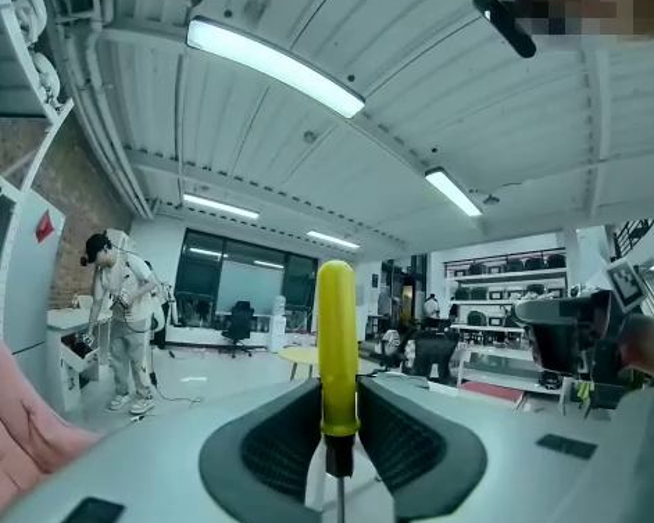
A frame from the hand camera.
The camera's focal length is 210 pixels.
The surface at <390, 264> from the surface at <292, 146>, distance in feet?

16.4 ft.

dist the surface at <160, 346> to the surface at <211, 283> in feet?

5.8 ft.

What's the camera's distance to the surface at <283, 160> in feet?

8.4 ft.

